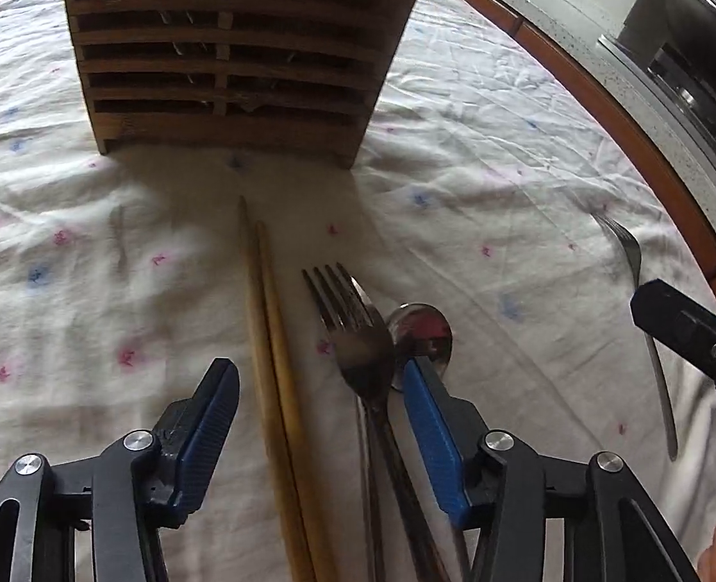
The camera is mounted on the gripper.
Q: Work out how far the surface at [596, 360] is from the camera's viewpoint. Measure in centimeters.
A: 19.0 centimeters
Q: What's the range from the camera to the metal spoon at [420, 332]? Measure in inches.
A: 5.9 inches
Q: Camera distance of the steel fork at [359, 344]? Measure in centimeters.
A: 14.5 centimeters
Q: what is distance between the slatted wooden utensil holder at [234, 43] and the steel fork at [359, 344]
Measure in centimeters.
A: 13.1 centimeters
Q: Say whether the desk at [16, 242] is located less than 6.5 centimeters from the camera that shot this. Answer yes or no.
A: no
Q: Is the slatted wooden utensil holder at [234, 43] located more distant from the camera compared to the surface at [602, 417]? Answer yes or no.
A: no
